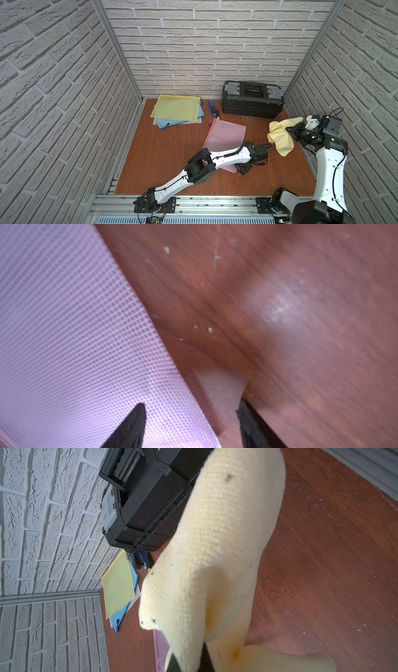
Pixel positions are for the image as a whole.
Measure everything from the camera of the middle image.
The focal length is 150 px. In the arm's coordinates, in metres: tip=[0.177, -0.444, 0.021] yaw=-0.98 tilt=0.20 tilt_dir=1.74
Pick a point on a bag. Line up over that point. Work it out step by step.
Bag: at (64, 323)
Where the gripper would land: (196, 399)
Error right in the image ~ -0.080 m
Error up in the image ~ 0.048 m
Image right, in the arm's axes = (cos(yaw), sin(yaw)) = (cos(-0.98), sin(-0.98)) = (0.557, -0.830)
Image up, in the arm's axes = (-sin(yaw), cos(yaw)) = (0.830, 0.557)
Move = error right * image right + error up * image up = -0.080 * (0.557, -0.830) + 0.048 * (0.830, 0.557) = (-0.005, 0.093) m
Goal = tip + move = (0.177, -0.444) + (-0.005, 0.093) = (0.172, -0.351) m
Distance to move = sqrt((-0.005)**2 + 0.093**2) = 0.093 m
Lined up to begin with (within 0.02 m)? 0.093 >= 0.02, so no
